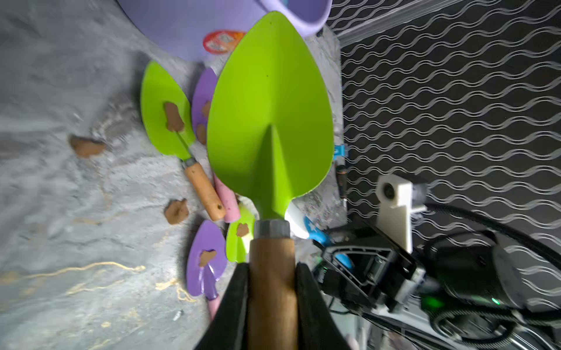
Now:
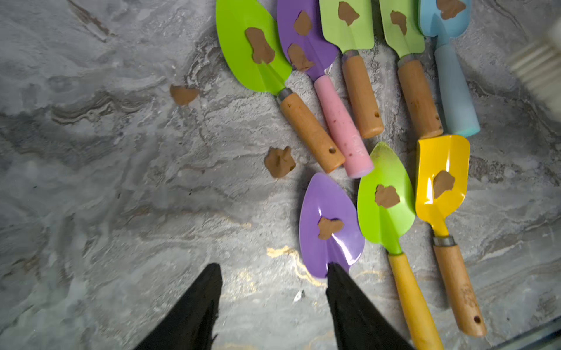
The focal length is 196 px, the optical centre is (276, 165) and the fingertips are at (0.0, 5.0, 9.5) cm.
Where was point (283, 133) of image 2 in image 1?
[182, 188]
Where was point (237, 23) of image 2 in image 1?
[157, 94]
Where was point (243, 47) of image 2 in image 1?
[160, 115]
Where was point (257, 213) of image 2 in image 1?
[151, 256]
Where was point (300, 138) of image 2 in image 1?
[195, 193]
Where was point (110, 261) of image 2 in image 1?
out of view
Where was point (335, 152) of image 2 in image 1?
[221, 208]
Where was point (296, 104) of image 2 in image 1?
[198, 172]
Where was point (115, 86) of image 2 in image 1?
out of view
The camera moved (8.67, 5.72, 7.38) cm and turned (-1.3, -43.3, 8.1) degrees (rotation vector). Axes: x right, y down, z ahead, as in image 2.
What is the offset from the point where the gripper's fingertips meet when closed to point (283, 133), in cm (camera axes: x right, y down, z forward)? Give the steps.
Same point in image 1: (182, 188)
Lens distortion: small
With the camera's turn undone = (182, 188) rotated by (1.3, 43.3, -8.1) degrees = (342, 184)
Parallax in x = 342 − 283 = 59 px
Pixels from centre = 342 − 276 = 66 px
Depth = (focal length × move right − pixels from centre × move ahead) / parallax = (196 × 8.67 − 66 × 7.38) / 59 = (1699.32 − 487.08) / 59 = 1212.24 / 59 = 20.5 cm
Right of the camera ≈ 0.7 cm
Down from the camera ≈ -3.2 cm
From the fingertips = (right, down, depth) − fingertips = (0.7, -3.2, 20.5) − (0.0, 5.0, 9.5) = (0.7, -8.2, 11.0) cm
Would closing now pinch that exact spot? no
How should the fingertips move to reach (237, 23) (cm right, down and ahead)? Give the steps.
Same point in image 1: (157, 94)
Lens distortion: small
With the camera's turn undone = (157, 94) rotated by (1.3, 43.3, -8.1) degrees = (309, 104)
Parallax in y = 104 − 23 = 81 px
Pixels from centre = 104 − 165 = -61 px
Depth = (focal length × move down − pixels from centre × move ahead) / parallax = (196 × 5.72 − (-61) × 7.38) / 81 = (1121.12 − (-450.18)) / 81 = 1571.3 / 81 = 19.4 cm
Right of the camera ≈ -3.9 cm
Down from the camera ≈ -13.2 cm
From the fingertips = (right, down, depth) − fingertips = (-3.9, -13.2, 19.4) − (0.0, 5.0, 9.5) = (-3.9, -18.2, 9.9) cm
Would closing now pinch that exact spot? no
